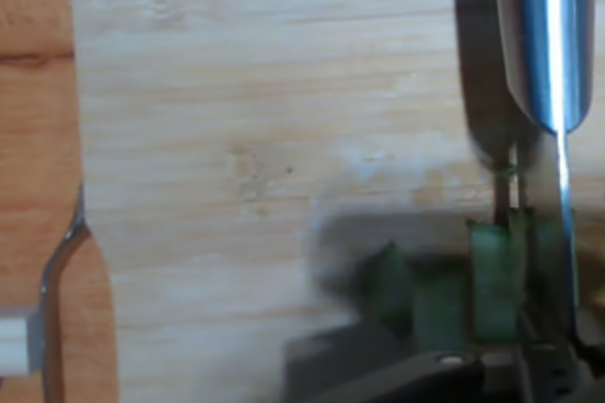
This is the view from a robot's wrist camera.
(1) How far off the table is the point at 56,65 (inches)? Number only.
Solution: 0
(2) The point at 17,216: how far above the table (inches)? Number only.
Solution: 0
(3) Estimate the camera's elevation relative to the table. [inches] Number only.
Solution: 12
